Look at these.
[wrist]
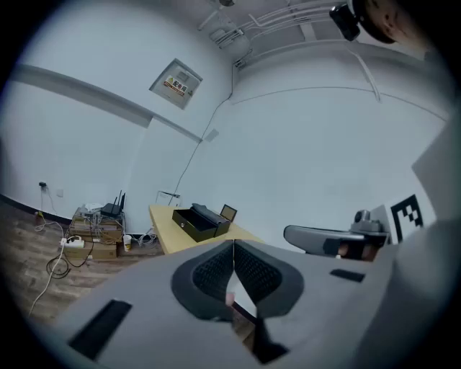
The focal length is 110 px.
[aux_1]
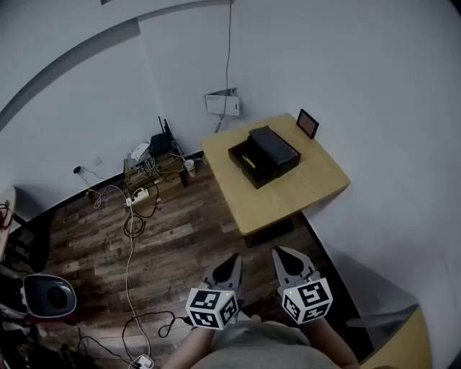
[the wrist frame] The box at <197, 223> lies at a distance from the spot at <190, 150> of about 103 cm.
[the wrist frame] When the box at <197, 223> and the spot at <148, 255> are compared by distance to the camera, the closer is the box at <197, 223>.
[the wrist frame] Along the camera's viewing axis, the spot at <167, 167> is 117 cm out.
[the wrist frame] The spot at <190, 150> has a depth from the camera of 133 cm.
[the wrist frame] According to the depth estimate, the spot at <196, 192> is 131 cm from the camera.
